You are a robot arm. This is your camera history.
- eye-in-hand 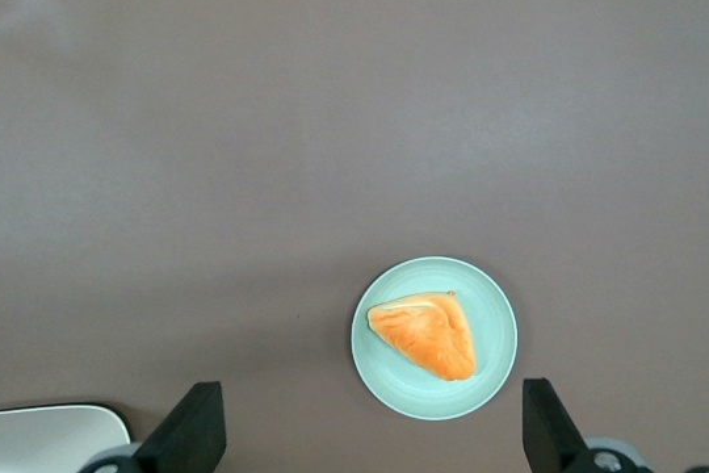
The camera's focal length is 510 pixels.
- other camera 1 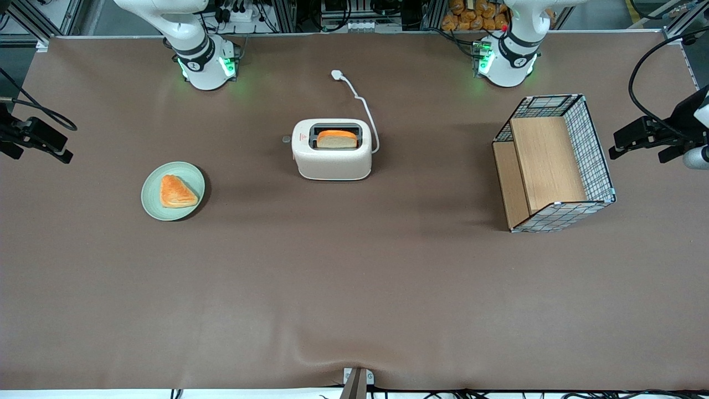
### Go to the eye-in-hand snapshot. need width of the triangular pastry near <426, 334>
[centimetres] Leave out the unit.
10.2

